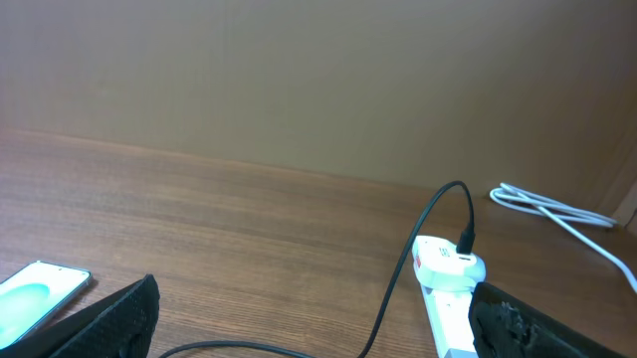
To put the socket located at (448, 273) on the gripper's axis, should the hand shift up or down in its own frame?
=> Down
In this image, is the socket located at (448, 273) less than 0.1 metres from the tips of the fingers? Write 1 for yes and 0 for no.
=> 0
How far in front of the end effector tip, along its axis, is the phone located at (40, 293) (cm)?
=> ~14.8 centimetres
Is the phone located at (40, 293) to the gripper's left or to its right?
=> Left
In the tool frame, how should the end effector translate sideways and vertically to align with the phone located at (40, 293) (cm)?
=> 25.2 centimetres to the left, 14.6 centimetres down
